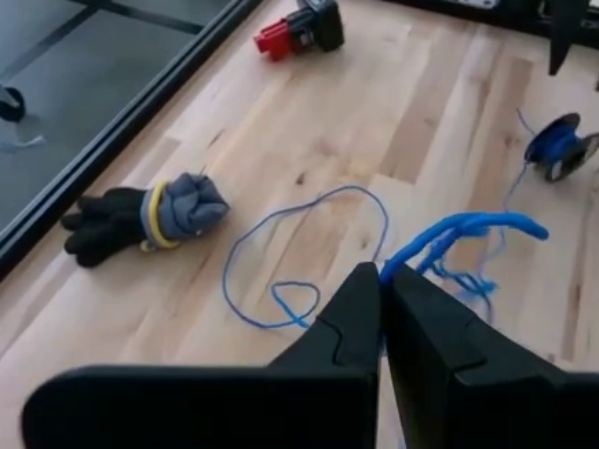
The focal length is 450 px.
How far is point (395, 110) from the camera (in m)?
0.539
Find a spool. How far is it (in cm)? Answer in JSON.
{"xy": [559, 152], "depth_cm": 44.0}
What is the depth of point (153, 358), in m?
0.366
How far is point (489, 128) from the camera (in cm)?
52.2
